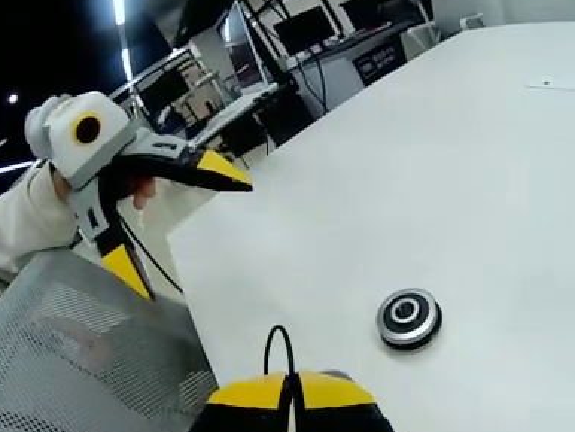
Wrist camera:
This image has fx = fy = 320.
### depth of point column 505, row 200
Roughly 23.1 cm.

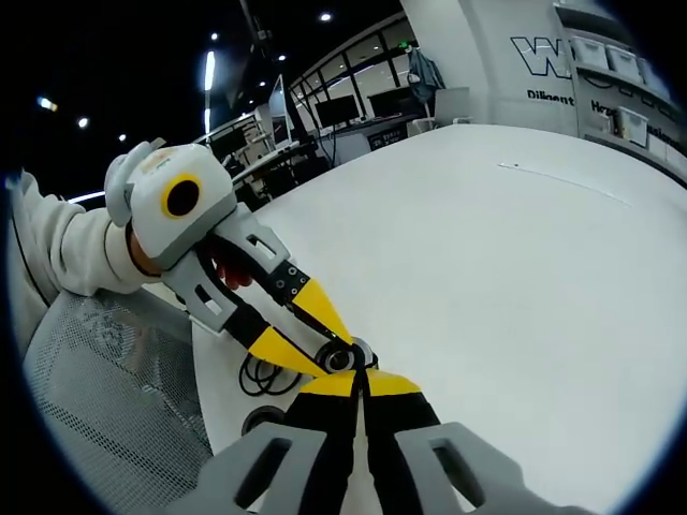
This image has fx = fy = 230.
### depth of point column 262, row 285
Roughly 14.7 cm.

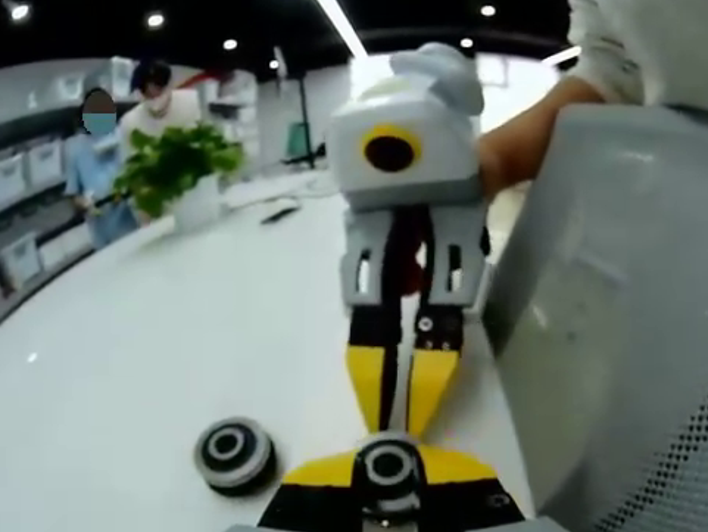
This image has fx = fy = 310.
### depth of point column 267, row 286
Roughly 33.7 cm.

